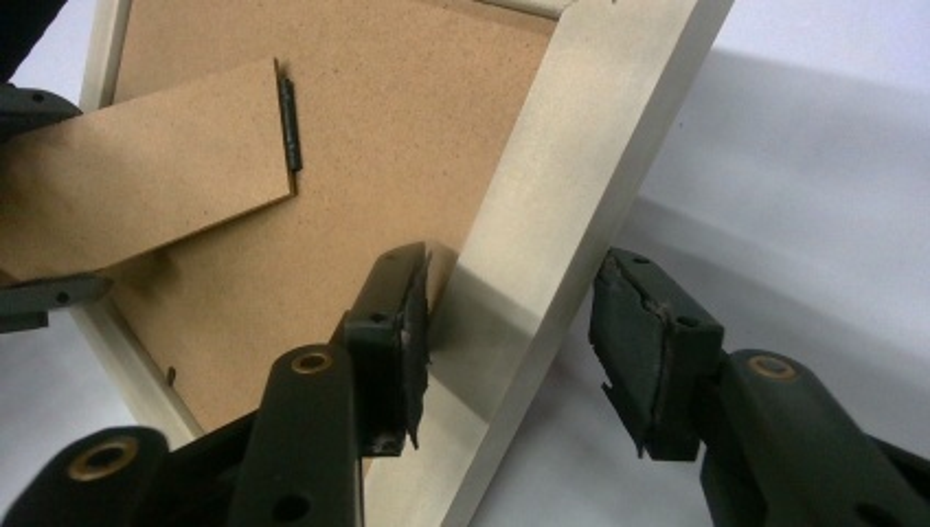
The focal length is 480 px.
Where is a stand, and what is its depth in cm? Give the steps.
Pixel: (141, 174)
Endpoints: (118, 104), (161, 245)
Size in pixels = √((161 - 118)² + (245 - 104)²) = 147 px
Actual size ≈ 4.8 cm
Depth = focal length × actual size / size in pixels = 480 × 4.8 / 147 = 15.7 cm
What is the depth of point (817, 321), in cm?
12.2
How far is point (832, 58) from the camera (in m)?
0.14
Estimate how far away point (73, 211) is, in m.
0.16
